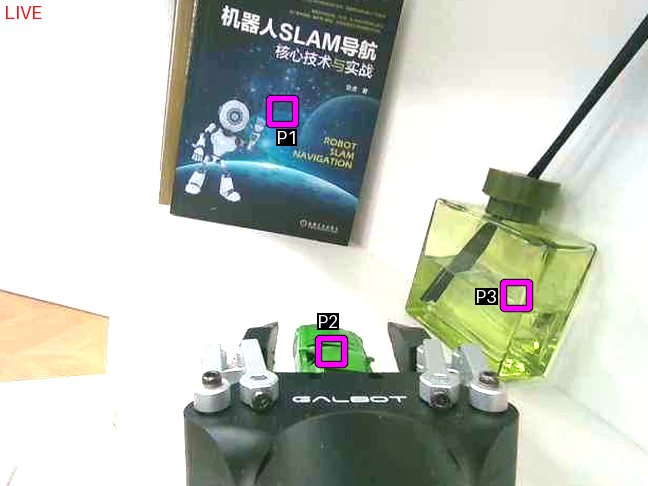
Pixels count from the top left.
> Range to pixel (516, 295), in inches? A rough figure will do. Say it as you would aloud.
Nine inches
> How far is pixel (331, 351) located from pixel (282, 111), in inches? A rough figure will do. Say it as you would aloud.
Eleven inches
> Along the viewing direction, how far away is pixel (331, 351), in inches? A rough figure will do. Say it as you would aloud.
Eight inches
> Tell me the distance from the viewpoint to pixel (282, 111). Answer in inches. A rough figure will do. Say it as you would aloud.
Sixteen inches
